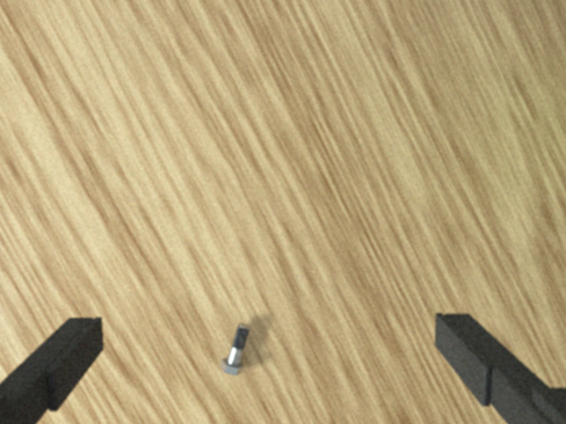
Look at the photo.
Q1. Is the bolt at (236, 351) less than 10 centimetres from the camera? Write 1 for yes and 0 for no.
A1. 0

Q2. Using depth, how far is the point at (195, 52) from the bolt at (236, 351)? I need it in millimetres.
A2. roughly 179 millimetres

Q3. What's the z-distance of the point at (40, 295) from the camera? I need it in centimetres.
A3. roughly 31.6 centimetres

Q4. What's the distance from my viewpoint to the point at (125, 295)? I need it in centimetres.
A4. roughly 31.7 centimetres

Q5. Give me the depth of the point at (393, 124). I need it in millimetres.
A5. roughly 307 millimetres

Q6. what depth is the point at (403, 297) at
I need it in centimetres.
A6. roughly 32.0 centimetres

